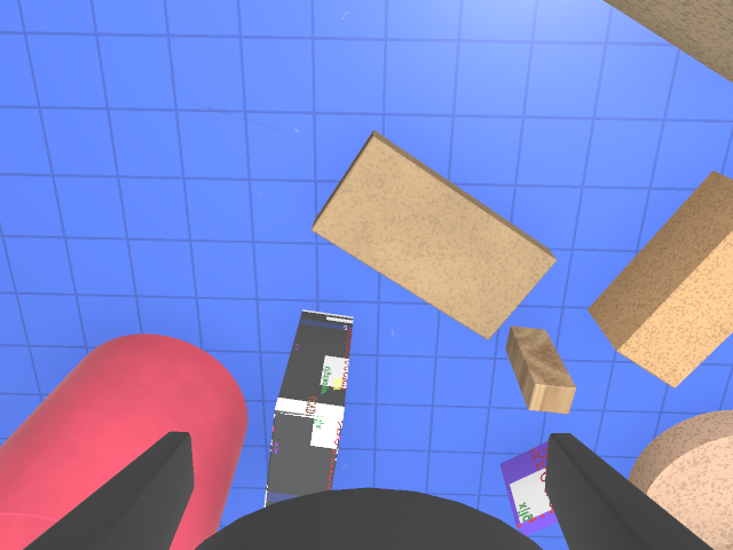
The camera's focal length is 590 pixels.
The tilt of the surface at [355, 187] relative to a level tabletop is 0°.
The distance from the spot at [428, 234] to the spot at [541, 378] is 95 mm.
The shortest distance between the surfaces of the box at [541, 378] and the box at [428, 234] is 14 mm.
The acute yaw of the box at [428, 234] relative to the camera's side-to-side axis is 33°.
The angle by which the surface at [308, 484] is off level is 0°.
